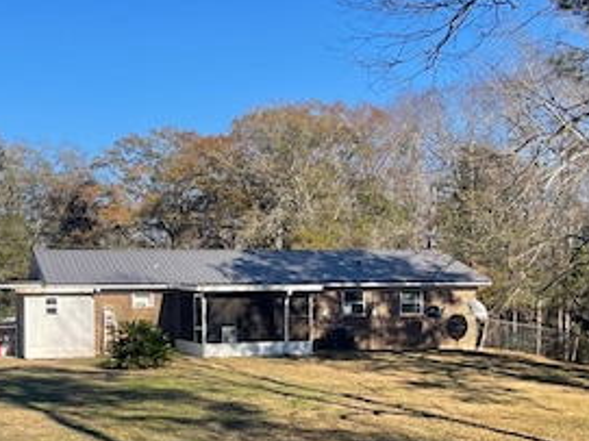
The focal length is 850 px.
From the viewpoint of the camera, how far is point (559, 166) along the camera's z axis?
9714 millimetres

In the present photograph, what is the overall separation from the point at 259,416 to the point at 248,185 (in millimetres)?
35105

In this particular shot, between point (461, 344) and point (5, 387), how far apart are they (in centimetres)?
1885

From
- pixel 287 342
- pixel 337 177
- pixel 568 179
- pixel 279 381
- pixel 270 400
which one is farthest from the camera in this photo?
pixel 337 177

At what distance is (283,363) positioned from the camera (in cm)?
2461

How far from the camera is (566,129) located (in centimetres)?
994

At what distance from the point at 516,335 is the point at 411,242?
14089mm

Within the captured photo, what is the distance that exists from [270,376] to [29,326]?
10.6m

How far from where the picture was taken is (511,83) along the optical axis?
1044 centimetres

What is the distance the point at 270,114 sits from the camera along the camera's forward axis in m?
49.2

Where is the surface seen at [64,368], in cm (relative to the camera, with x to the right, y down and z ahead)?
(-642, 410, 2302)

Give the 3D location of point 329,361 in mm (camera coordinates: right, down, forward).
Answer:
(1018, 4232, 25456)

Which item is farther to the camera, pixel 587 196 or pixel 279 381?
pixel 279 381

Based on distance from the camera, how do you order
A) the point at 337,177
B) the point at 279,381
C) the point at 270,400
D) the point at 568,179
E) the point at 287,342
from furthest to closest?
the point at 337,177 → the point at 287,342 → the point at 279,381 → the point at 270,400 → the point at 568,179

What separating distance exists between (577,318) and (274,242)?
20.3 metres

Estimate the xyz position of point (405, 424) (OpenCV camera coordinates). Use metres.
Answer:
(1.76, 3.28, 13.67)

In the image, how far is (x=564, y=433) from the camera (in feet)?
44.3

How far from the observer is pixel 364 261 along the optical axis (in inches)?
1283

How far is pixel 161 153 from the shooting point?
50.7m

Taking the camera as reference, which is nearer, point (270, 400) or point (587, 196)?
point (587, 196)

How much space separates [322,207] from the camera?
47106 millimetres

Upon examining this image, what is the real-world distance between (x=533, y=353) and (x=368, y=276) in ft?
22.3

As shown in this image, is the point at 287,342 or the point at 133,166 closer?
the point at 287,342
